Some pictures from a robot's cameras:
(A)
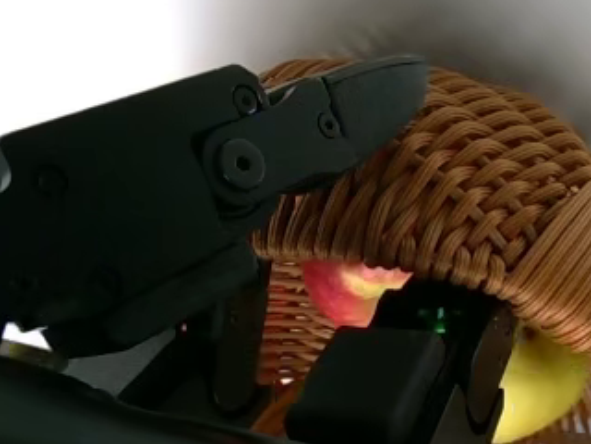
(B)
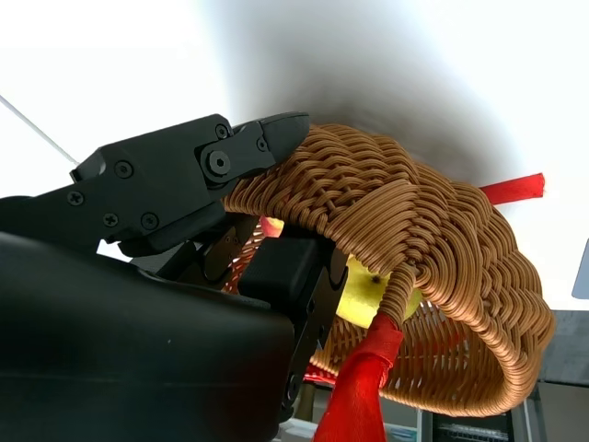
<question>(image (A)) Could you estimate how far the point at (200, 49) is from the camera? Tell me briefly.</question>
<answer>23.9 centimetres.</answer>
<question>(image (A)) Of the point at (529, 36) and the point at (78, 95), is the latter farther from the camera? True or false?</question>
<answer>True.</answer>
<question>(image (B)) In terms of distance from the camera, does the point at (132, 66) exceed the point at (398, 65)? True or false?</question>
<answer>True.</answer>
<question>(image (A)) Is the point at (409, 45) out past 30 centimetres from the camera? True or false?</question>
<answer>False.</answer>
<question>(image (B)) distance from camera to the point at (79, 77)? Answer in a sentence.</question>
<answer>The point at (79, 77) sits about 22.5 centimetres away.</answer>
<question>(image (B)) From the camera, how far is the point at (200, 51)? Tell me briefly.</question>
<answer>Looks like 19.2 centimetres.</answer>
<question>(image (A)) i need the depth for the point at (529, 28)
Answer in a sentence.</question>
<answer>Its depth is about 19.9 centimetres.</answer>
